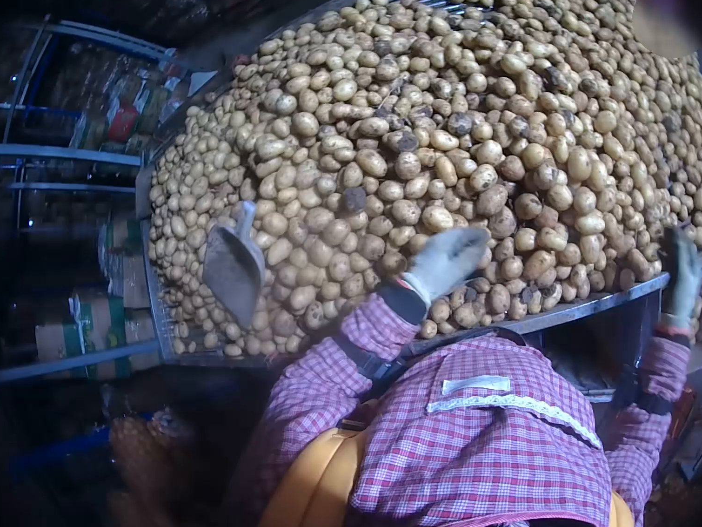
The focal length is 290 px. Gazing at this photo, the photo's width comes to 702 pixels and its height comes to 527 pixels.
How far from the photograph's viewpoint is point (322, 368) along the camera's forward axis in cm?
36.7

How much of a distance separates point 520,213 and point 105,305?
5.403ft

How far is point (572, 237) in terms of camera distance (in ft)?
1.410

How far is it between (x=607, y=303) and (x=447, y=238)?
37.6 centimetres

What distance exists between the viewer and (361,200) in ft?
1.714

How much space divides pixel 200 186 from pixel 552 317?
2.893 feet

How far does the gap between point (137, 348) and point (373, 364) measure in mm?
1399

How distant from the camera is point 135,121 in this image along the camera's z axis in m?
1.635

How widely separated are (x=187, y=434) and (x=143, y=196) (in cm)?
114.3

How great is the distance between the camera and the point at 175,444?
96.9cm

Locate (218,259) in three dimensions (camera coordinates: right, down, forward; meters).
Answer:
(-0.327, -0.010, 0.655)

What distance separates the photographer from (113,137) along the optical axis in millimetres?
1532

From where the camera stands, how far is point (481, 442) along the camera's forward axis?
0.165m

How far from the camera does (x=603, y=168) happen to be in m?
0.342

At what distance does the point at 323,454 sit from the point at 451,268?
285mm

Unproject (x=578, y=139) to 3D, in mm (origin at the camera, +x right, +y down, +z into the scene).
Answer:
(453, -246, 390)

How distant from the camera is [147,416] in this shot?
1.013 meters

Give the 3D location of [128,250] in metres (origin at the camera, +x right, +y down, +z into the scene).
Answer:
(-1.155, -0.071, 1.156)
